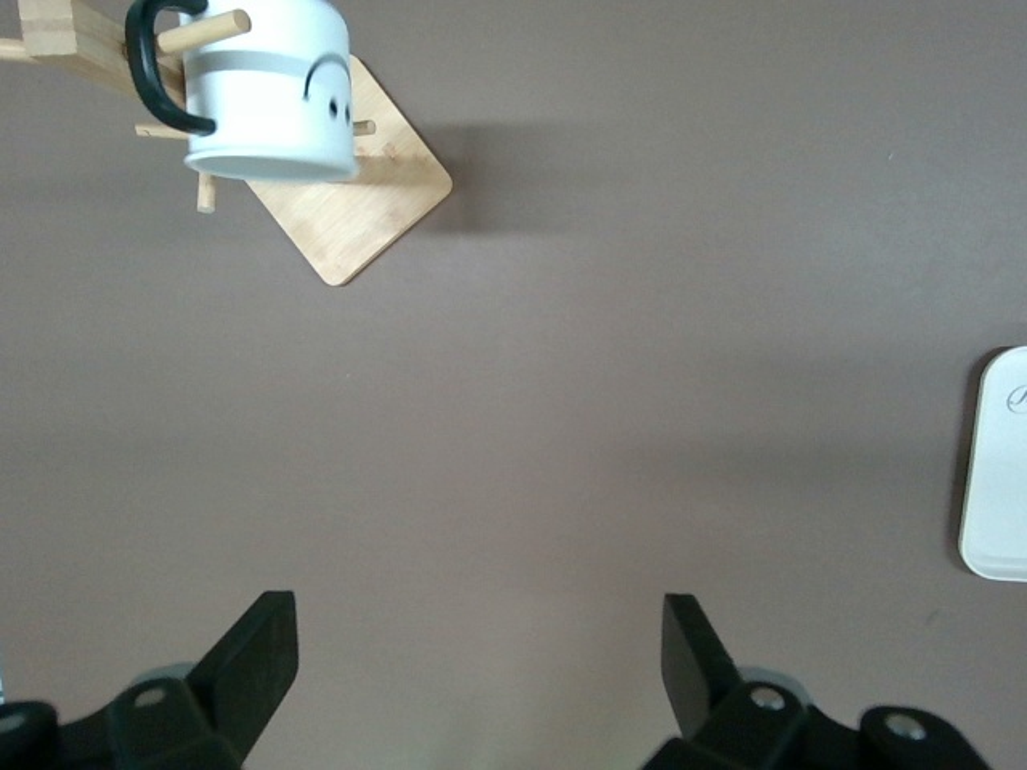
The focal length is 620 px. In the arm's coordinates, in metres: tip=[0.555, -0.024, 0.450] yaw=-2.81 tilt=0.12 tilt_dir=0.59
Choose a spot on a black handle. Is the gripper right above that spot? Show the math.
Black handle: pixel (140, 39)
Where the gripper would land: (563, 399)
Gap right in the image ≈ -0.176 m
Gap up in the image ≈ 0.212 m
Image right, in the arm's axes = (cos(yaw), sin(yaw)) = (cos(-2.81), sin(-2.81)) = (-0.946, -0.326)
Image up, in the arm's axes = (-sin(yaw), cos(yaw)) = (0.326, -0.946)
Move = gap right × image right + gap up × image up = -0.176 × (-0.946, -0.326) + 0.212 × (0.326, -0.946) = (0.236, -0.143) m
New position = tip + move = (0.555, -0.024) + (0.236, -0.143) = (0.791, -0.167) m
Distance to move = √(0.236² + (-0.143)²) = 0.276 m
Lined up (within 0.02 m)? 0.276 ≥ 0.02, so no
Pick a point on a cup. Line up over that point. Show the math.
Cup: pixel (265, 116)
Where the gripper would land: (563, 399)
Gap right in the image ≈ -0.133 m
Gap up in the image ≈ 0.184 m
Image right, in the arm's axes = (cos(yaw), sin(yaw)) = (cos(-2.81), sin(-2.81)) = (-0.946, -0.326)
Image up, in the arm's axes = (-sin(yaw), cos(yaw)) = (0.326, -0.946)
Move = gap right × image right + gap up × image up = -0.133 × (-0.946, -0.326) + 0.184 × (0.326, -0.946) = (0.186, -0.131) m
New position = tip + move = (0.555, -0.024) + (0.186, -0.131) = (0.741, -0.155) m
Distance to move = √(0.186² + (-0.131)²) = 0.228 m
Already lined up (within 0.02 m)? 0.228 ≥ 0.02, so no
